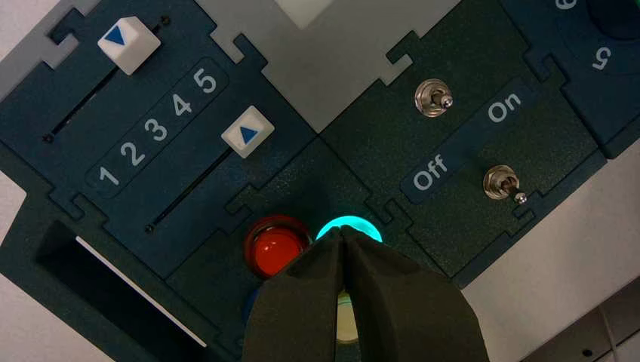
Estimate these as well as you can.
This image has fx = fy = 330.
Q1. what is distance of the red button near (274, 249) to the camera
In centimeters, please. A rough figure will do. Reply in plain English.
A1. The distance between the lens and the red button near (274, 249) is 15 cm.

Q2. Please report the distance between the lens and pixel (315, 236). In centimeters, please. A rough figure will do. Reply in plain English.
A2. The distance between the lens and pixel (315, 236) is 15 cm.

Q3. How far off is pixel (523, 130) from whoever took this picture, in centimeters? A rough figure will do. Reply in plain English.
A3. The z-distance from the camera to pixel (523, 130) is 15 cm.

